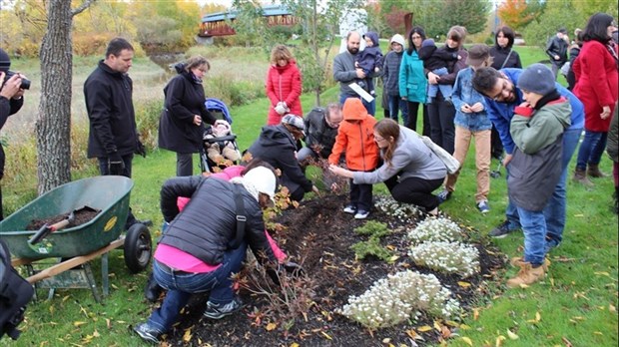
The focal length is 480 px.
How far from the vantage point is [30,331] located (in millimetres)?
3846

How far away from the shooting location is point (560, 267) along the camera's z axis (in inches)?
161

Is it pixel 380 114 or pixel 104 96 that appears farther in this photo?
pixel 380 114

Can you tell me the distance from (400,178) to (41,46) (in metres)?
4.13

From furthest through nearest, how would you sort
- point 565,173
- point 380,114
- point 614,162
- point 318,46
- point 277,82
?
point 380,114 → point 318,46 → point 277,82 → point 614,162 → point 565,173

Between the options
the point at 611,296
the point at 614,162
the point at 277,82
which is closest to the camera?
the point at 611,296

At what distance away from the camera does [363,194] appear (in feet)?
17.7

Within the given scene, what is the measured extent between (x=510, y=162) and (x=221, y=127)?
148 inches

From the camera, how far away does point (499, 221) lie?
522cm

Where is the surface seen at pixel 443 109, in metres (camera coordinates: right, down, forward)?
(1.77, -0.85, 6.34)

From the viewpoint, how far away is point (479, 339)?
324 centimetres

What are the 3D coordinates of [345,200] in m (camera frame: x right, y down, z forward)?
(0.45, 0.34, 5.91)

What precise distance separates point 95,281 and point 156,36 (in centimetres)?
5012

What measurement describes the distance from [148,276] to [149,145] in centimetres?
609

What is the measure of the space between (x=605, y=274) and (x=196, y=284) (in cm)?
324

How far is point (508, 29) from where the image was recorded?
6844 mm

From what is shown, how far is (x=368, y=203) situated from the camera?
5434mm

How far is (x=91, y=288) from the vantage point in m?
4.12

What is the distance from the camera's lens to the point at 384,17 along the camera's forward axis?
33.7 metres

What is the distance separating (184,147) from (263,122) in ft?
20.2

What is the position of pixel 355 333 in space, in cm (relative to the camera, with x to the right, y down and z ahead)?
(33, 114, 344)

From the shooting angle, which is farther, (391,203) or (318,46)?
(318,46)

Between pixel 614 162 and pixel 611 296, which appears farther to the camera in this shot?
pixel 614 162
